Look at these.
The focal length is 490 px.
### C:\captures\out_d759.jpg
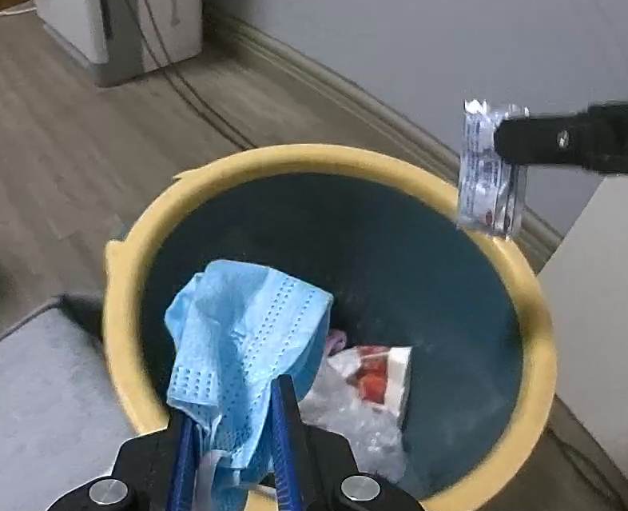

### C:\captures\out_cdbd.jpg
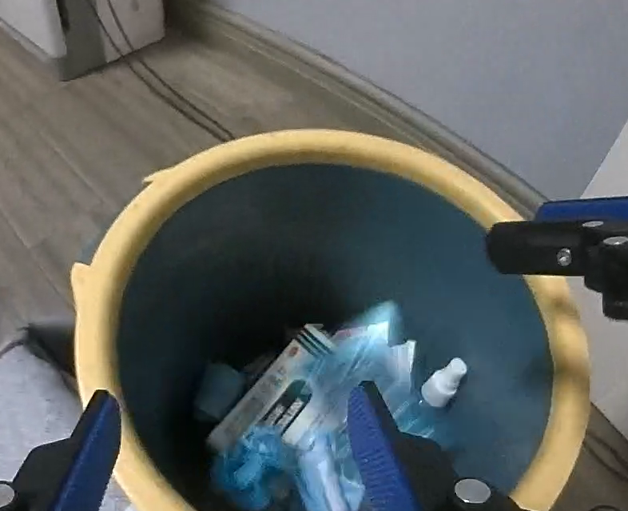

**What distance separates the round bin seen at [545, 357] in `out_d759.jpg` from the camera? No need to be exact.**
0.26 m

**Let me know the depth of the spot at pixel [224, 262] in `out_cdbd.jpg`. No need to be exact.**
0.32 m

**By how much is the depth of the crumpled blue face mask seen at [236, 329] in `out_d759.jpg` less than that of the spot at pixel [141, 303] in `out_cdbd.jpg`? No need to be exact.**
0.11 m

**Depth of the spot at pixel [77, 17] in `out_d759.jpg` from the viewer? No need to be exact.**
0.76 m

